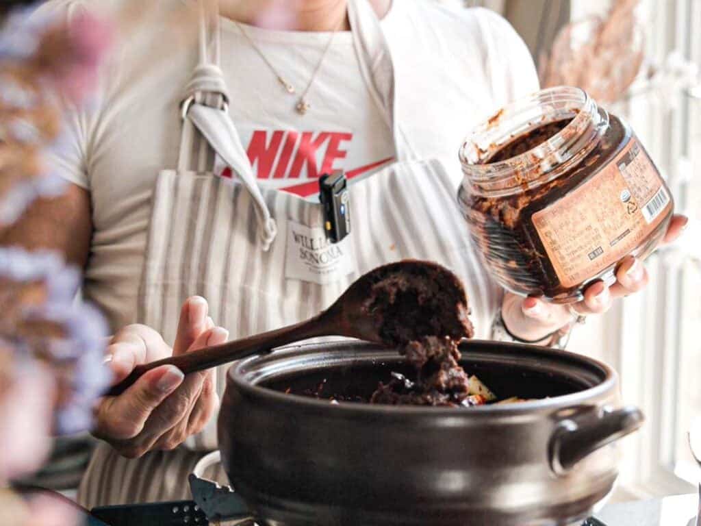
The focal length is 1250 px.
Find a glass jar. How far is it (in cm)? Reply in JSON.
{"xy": [558, 194], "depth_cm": 83.3}
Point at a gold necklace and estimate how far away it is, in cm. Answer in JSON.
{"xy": [282, 81], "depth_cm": 109.7}
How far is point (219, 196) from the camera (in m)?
1.044
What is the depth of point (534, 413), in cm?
61.3
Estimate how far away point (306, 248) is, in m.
1.044
